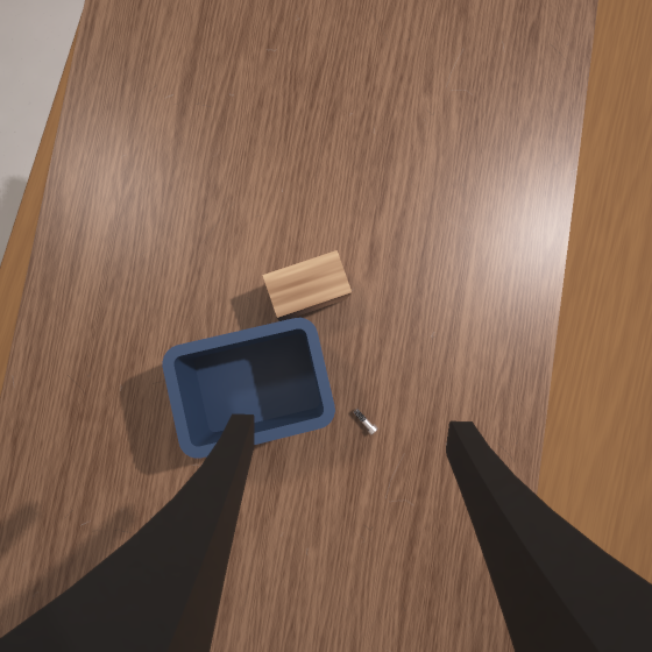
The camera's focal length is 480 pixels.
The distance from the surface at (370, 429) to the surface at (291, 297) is 11.2 centimetres.
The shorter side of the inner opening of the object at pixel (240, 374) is 5.5 centimetres.
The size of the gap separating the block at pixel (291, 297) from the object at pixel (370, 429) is 7.8 centimetres.
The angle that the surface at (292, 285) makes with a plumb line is 90 deg.
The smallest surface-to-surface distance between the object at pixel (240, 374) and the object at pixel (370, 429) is 1.8 centimetres.
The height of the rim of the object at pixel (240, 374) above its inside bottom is 5.7 centimetres.
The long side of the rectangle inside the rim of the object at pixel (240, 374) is 8.1 centimetres.
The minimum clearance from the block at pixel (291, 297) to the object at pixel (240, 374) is 0.5 centimetres.
